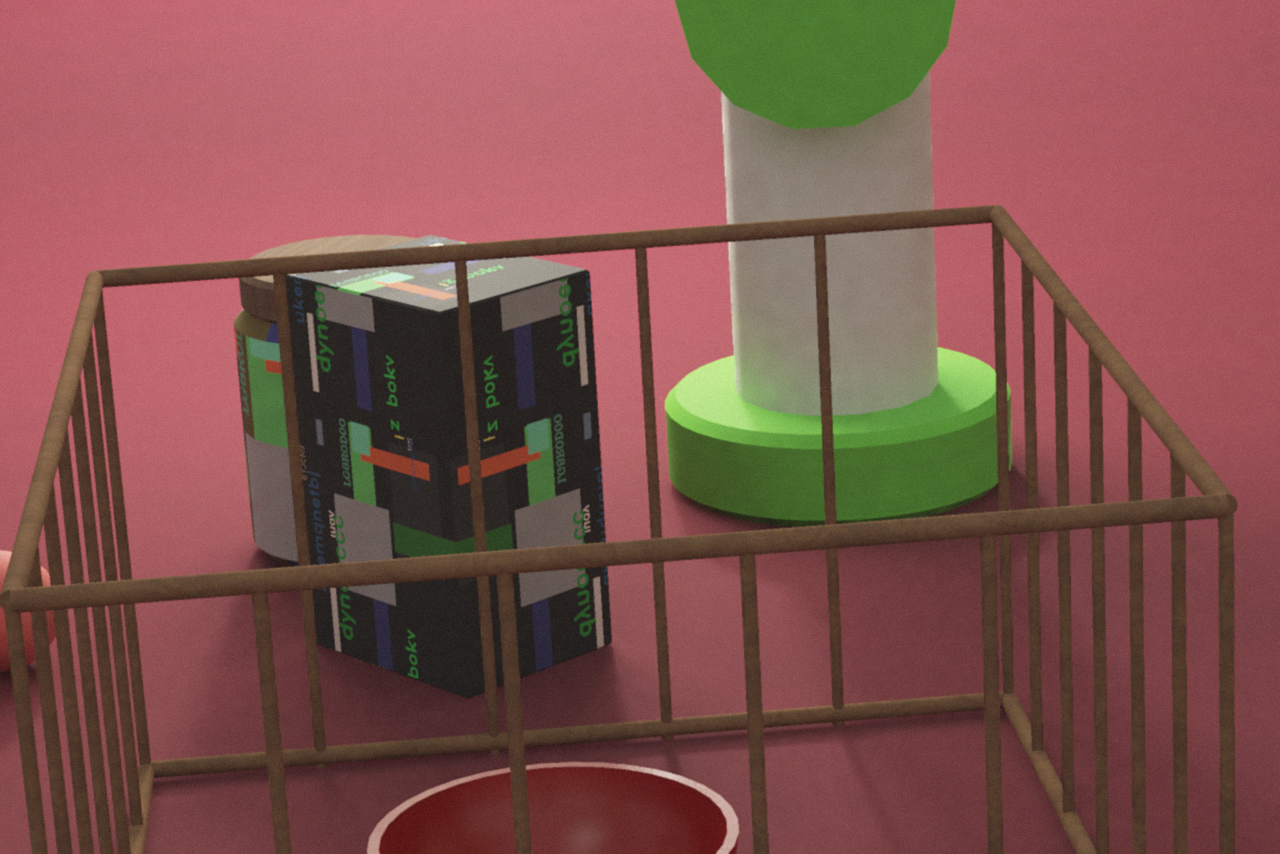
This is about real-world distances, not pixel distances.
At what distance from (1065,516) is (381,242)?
530 millimetres

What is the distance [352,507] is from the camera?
112.4cm

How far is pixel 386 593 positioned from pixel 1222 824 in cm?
40.2

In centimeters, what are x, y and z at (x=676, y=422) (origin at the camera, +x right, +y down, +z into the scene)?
(1.3, -0.2, 127.3)

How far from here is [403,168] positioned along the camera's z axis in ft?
6.03

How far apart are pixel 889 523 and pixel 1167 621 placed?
40.2 centimetres

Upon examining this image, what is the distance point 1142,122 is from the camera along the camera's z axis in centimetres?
184.8

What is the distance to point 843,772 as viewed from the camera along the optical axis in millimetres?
1032

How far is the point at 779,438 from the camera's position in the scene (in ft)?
4.06

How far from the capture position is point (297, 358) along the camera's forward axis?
44.34 inches

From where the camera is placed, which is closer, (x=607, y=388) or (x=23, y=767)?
(x=23, y=767)

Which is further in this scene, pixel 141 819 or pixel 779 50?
pixel 779 50

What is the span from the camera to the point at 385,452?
1.10m

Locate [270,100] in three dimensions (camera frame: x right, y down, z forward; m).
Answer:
(-0.216, -0.191, 2.027)

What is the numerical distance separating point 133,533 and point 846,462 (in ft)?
0.87

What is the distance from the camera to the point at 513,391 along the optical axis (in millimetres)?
1093

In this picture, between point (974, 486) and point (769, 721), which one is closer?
point (769, 721)

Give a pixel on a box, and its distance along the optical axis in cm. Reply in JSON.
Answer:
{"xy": [418, 459], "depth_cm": 109.2}
